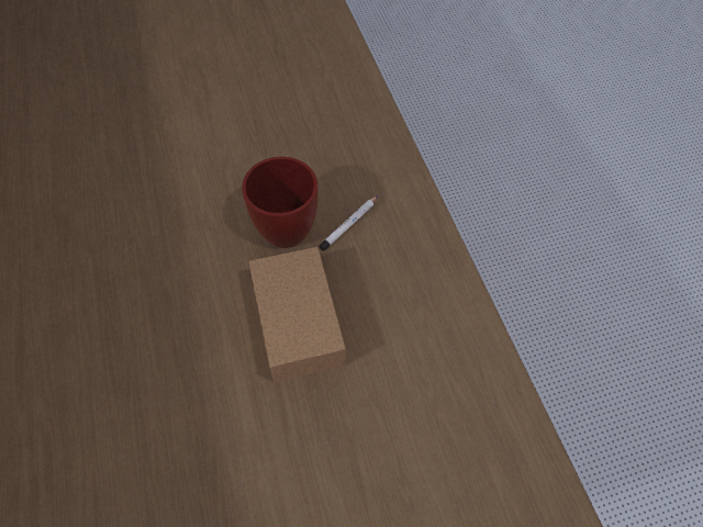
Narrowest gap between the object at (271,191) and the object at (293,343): 1.0 inches
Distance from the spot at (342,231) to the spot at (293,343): 7.9 inches
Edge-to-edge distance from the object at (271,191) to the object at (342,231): 0.8 inches
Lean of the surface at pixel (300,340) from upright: 90 deg
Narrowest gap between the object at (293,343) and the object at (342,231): 1.0 inches
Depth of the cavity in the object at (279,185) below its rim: 3.6 inches
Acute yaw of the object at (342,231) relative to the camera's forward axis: 40 deg
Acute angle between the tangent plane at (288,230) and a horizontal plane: 85 deg
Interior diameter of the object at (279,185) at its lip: 3.4 inches
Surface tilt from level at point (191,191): 0 deg
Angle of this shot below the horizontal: 59 deg
